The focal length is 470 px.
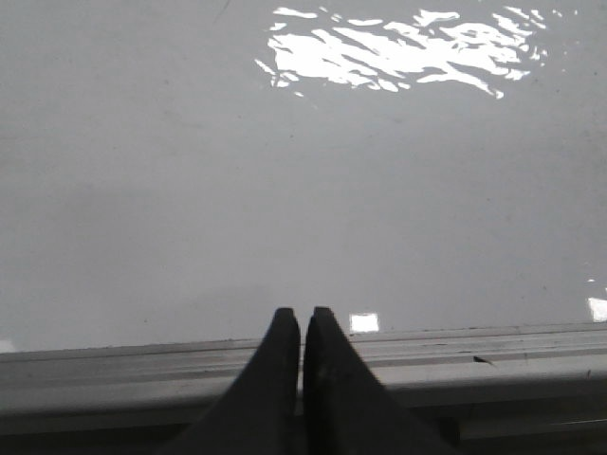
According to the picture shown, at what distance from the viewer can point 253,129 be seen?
0.691 feet

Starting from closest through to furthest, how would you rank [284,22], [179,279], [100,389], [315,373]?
[315,373]
[100,389]
[179,279]
[284,22]

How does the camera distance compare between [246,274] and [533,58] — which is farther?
[533,58]

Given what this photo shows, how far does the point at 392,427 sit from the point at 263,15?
0.641 ft

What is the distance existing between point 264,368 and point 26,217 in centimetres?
16.3

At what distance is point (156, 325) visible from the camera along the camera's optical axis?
190 mm

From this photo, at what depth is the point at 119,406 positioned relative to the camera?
17.3 centimetres

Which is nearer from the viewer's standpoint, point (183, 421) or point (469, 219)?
point (183, 421)

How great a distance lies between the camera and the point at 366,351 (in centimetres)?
18.7

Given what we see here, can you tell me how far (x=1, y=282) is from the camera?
0.19 meters

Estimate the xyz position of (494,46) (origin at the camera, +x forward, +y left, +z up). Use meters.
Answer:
(0.228, -0.092, 0.078)

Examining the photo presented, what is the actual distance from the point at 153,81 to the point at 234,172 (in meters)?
0.06

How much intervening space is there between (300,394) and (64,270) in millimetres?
137

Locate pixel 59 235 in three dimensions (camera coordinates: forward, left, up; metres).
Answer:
(0.200, 0.104, -0.011)

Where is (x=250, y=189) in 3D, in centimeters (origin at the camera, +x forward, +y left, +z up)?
(20.6, 2.4, 0.9)

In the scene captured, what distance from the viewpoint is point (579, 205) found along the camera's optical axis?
20.9cm

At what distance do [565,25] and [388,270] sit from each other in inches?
5.88

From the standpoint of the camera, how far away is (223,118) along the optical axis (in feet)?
0.69

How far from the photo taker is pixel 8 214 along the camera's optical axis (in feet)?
0.66

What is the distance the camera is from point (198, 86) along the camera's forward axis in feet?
0.70

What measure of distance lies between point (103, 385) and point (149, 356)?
0.02 meters

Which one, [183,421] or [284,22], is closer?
[183,421]

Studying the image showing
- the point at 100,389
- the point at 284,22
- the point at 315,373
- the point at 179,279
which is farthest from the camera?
the point at 284,22
